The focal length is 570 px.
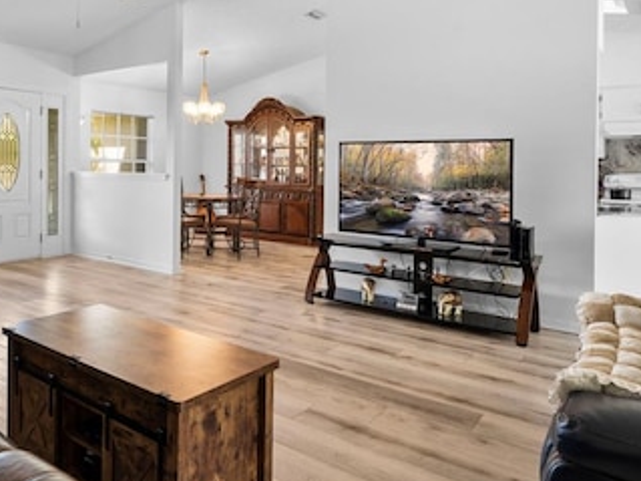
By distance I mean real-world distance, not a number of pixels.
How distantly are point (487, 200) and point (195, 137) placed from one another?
641 cm

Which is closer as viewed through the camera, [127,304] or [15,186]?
[127,304]

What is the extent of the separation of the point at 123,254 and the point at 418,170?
352 centimetres

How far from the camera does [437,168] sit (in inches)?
178

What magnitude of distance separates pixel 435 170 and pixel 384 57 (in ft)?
3.38

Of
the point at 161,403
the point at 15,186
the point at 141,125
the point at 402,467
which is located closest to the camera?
the point at 161,403

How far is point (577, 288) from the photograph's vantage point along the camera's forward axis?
4486 mm

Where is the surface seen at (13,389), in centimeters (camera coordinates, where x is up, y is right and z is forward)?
(-55, -113, 195)

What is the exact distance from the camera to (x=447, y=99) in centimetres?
461

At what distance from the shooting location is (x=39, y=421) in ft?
6.18

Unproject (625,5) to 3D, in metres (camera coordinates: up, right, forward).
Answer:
(1.96, 2.42, 5.21)

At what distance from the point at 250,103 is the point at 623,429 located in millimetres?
8463

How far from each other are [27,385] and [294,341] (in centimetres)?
205

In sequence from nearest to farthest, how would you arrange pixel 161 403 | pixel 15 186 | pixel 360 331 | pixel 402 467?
pixel 161 403 < pixel 402 467 < pixel 360 331 < pixel 15 186

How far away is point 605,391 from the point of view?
1.44m

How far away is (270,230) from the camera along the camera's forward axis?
8784mm

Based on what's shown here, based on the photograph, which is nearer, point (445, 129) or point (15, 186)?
point (445, 129)

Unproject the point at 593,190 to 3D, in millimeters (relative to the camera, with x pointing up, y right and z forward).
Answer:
(364, 1775, 4338)

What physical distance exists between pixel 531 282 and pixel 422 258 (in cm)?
73

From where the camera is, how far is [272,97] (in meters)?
8.82

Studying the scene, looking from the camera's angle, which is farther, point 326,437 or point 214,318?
point 214,318

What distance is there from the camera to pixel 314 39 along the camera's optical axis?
25.2 feet

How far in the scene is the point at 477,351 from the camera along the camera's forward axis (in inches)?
152
